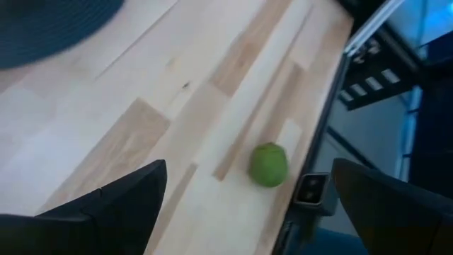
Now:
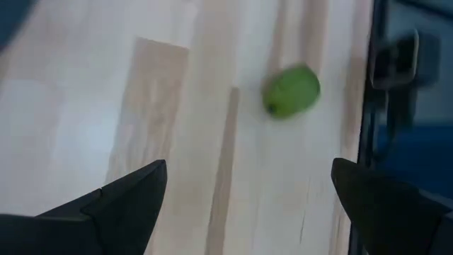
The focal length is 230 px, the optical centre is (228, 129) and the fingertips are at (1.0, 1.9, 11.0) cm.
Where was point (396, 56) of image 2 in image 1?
[313, 185]
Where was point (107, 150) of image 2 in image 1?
[62, 177]
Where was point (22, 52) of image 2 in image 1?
[41, 73]
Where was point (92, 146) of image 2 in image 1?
[48, 171]
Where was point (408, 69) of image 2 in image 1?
[318, 200]
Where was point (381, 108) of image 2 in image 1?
[297, 221]
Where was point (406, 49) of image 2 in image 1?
[320, 184]
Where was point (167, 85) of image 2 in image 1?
[143, 141]
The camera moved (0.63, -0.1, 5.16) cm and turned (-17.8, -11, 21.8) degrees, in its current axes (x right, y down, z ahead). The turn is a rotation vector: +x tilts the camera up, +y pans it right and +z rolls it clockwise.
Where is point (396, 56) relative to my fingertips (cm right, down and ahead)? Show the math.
Match in image 1: (313, 185)
Lens distortion: small
Corrected for the turn = (313, 185) rotated by (17.8, 11, -21.8) degrees = (369, 68)
Disparity in x = 369 - 396 = -27 px
Pixels from centre = 369 - 228 = 141 px
Depth = (focal length * move right - pixels from centre * move ahead) / disparity = (230 * 0.63 - 141 * 5.16) / (-27) = (144.9 - 727.56) / (-27) = -582.66 / (-27) = 21.6 cm
Right of the camera: about 15.9 cm
Down from the camera: about -7.0 cm
From the fingertips = (right, down, depth) - fingertips = (15.9, -7.0, 21.6) - (1.0, 1.9, 11.0) = (14.9, -8.9, 10.6) cm
Between the fingers? no
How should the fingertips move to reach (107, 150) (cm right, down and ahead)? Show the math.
Match in image 1: (62, 177)
Lens distortion: small
Corrected for the turn = (62, 177) rotated by (17.8, 11, -21.8) degrees = (139, 147)
Disparity in x = 139 - 107 = 32 px
Pixels from centre = 139 - 228 = -89 px
Depth = (focal length * move right - pixels from centre * move ahead) / disparity = (230 * 0.63 - (-89) * 5.16) / 32 = (144.9 - (-459.24)) / 32 = 604.14 / 32 = 18.9 cm
Right of the camera: about -10.1 cm
Down from the camera: about 1.7 cm
From the fingertips = (right, down, depth) - fingertips = (-10.1, 1.7, 18.9) - (1.0, 1.9, 11.0) = (-11.1, -0.2, 7.9) cm
Between the fingers? no
